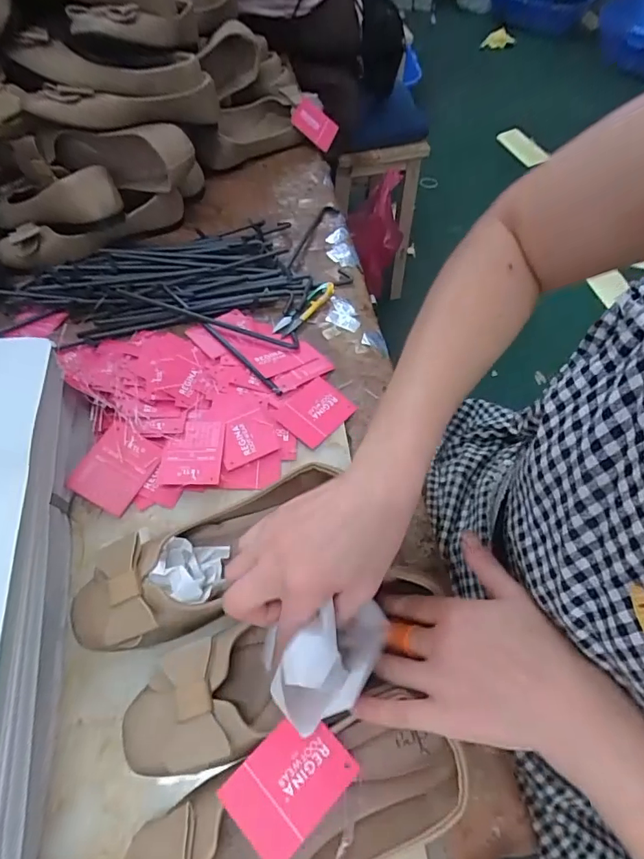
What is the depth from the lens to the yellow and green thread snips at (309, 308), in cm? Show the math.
Edges: (276, 334), (333, 283)
Real span parallel to the image plane: about 9.2 cm
Span in pixels = sqrt((333 - 276)^2 + (334 - 283)^2) = 76 px
Focal length: about 480 px
Depth = focal length * real span / span in pixels = 480 * 9.2 / 76 = 58.1 cm
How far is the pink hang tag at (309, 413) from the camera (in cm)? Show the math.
Edges: (289, 432), (336, 388)
Real span parallel to the image plane: about 6.6 cm
Span in pixels = sqrt((336 - 289)^2 + (432 - 388)^2) = 64 px
Depth = focal length * real span / span in pixels = 480 * 6.6 / 64 = 49.5 cm
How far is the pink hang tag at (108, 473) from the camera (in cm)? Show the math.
Edges: (141, 435), (90, 502)
Real span parallel to the image plane: about 7.7 cm
Span in pixels = sqrt((141 - 90)^2 + (502 - 435)^2) = 84 px
Depth = focal length * real span / span in pixels = 480 * 7.7 / 84 = 44.0 cm
